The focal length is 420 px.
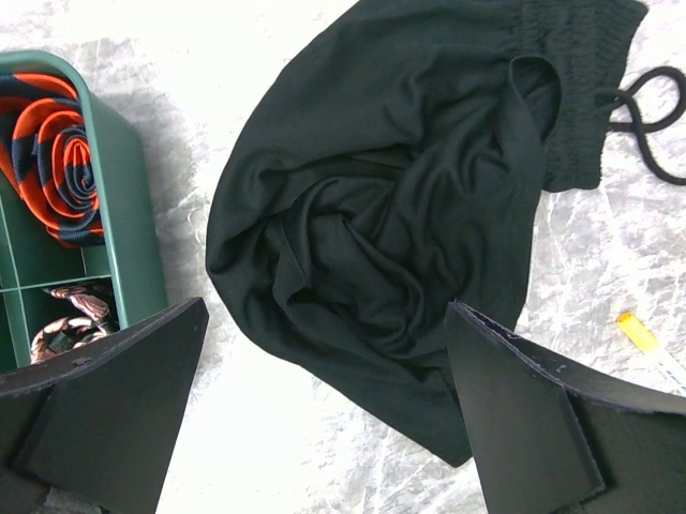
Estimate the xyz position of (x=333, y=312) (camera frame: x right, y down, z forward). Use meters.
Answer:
(-0.005, 0.034, 0.269)

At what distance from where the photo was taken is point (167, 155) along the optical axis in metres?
0.296

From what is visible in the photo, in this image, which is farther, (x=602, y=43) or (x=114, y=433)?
(x=602, y=43)

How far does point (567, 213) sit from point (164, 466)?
1.002ft

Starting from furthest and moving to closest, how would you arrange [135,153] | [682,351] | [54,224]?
[682,351] > [135,153] > [54,224]

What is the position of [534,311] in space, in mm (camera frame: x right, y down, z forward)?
(144, 39, 313)

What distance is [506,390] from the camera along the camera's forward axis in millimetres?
95

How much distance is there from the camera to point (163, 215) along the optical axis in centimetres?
29.8

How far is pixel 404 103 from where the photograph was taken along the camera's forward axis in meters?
0.249

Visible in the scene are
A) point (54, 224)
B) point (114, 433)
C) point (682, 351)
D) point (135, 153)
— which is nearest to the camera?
point (114, 433)

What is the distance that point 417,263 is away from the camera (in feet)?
0.881

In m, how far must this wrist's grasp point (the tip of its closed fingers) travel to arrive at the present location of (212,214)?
0.121

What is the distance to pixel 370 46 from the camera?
10.11 inches

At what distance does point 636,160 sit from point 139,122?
14.30 inches

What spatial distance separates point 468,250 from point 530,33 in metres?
0.138

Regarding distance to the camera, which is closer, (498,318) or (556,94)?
(556,94)

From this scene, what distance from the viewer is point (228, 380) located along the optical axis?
12.07 inches

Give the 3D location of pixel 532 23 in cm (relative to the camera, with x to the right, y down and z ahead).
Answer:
(11.7, -14.6, 25.5)

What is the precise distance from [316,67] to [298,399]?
8.96 inches

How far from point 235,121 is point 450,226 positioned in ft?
0.546

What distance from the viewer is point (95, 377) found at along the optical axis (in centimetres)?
8.3

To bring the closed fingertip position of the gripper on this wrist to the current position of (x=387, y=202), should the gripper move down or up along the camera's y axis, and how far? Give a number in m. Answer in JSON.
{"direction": "up", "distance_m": 0.054}

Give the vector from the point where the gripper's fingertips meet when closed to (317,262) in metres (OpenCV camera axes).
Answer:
(-0.009, -0.016, 0.112)

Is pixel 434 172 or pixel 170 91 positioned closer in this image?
pixel 434 172

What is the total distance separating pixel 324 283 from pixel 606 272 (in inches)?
8.44

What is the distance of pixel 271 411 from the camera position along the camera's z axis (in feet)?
1.014

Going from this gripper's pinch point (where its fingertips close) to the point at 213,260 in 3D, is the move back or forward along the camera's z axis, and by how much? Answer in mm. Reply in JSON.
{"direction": "forward", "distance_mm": 90}
